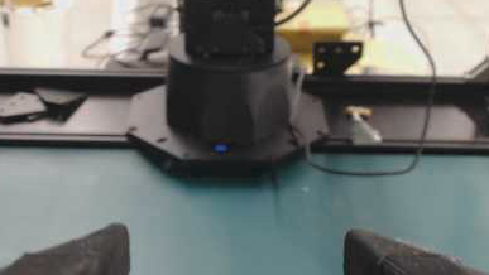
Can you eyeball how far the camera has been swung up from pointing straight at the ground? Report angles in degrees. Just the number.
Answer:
64
